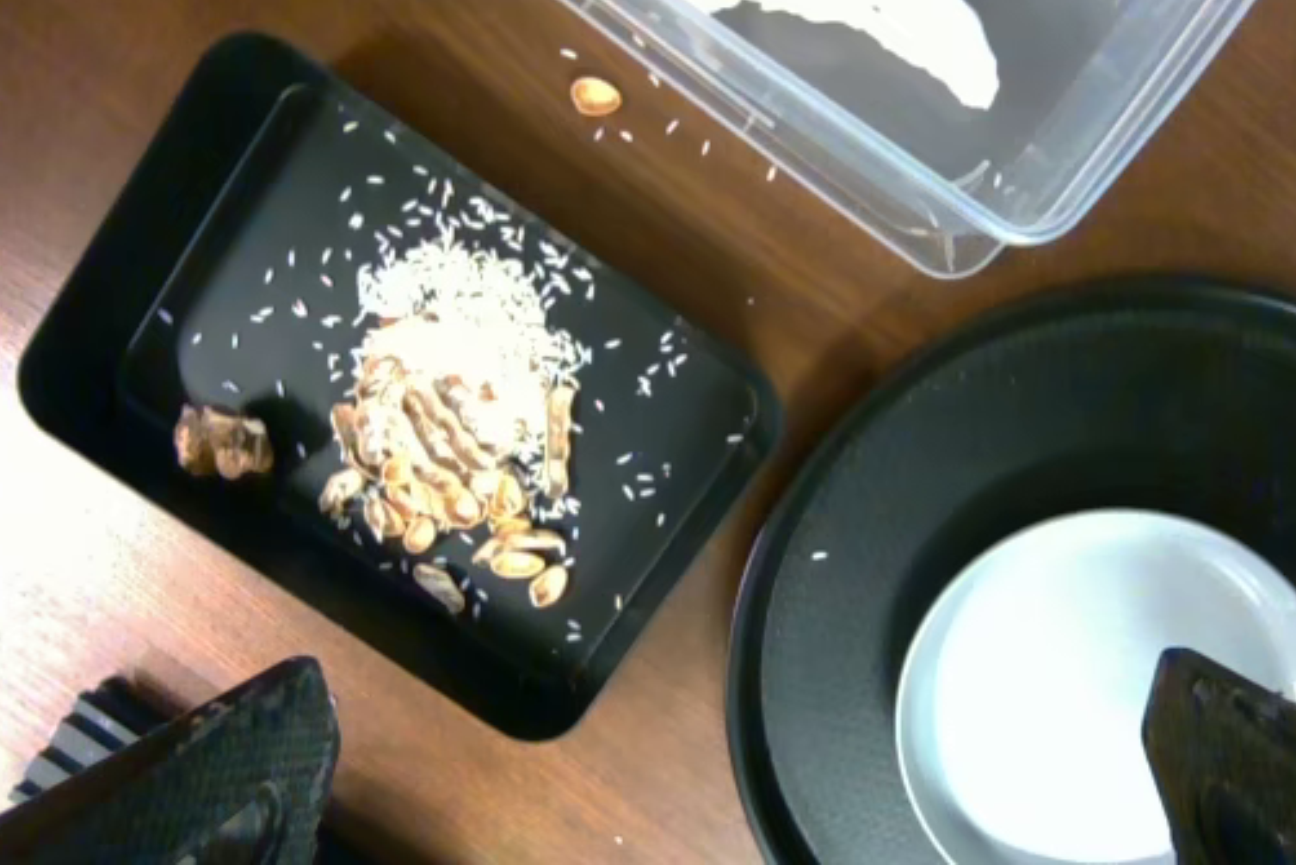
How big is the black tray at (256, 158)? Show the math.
Physical size ≈ 27.4 cm
Edge pixels: (117, 205), (676, 577)
Size in pixels = √((676 − 117)² + (577 − 205)²) = 671 px
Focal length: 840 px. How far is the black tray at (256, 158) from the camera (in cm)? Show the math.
Depth = focal length × physical size ÷ size in pixels = 840 × 27.4 ÷ 671 = 34.3 cm
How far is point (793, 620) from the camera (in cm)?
38.4
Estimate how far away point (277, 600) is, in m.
0.386
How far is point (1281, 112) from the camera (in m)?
0.365
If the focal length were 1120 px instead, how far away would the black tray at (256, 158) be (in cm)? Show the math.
Depth = focal length × physical size ÷ size in pixels = 1120 × 27.4 ÷ 671 = 45.7 cm
